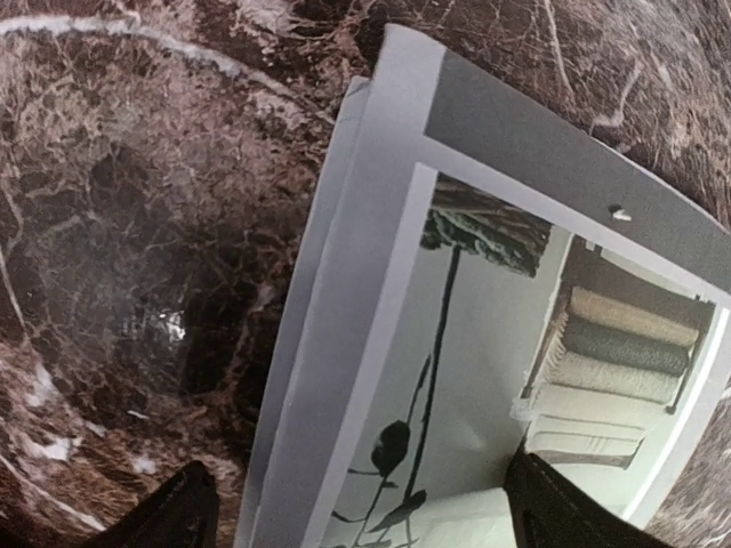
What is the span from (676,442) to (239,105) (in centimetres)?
18.4

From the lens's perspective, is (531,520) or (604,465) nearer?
(531,520)

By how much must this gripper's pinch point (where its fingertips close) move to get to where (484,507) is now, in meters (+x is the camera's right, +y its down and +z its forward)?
(0.033, 0.010, -0.002)

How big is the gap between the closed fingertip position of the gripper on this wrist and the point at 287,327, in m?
0.046

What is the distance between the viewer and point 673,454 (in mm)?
105

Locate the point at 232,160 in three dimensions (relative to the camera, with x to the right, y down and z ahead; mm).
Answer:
(-31, -29, 92)

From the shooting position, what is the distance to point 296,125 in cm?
9.2

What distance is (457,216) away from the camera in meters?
0.070

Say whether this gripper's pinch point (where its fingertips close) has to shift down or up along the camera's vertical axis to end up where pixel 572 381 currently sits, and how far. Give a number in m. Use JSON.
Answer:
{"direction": "up", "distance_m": 0.026}

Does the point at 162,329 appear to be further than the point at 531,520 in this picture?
Yes

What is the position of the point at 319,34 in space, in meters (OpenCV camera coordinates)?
(-0.009, -0.062, 0.088)

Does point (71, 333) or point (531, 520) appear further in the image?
point (71, 333)

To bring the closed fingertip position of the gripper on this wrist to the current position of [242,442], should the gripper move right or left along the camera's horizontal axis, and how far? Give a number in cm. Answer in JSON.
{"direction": "left", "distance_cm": 3.6}

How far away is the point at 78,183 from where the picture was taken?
87 millimetres

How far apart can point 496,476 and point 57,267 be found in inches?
5.07

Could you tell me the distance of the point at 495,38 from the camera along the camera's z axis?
9.3 centimetres

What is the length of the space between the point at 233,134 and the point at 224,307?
45 millimetres

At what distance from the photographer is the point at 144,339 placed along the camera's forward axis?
0.097 metres

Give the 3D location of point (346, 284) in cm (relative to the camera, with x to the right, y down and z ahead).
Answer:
(-0.2, 0.2, 6.7)

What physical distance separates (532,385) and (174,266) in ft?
0.313

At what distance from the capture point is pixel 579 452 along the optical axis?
96mm

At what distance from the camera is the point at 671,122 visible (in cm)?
10.5

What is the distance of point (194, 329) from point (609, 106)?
144 millimetres

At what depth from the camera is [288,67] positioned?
8.9 cm

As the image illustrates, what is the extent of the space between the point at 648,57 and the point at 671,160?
3.9cm
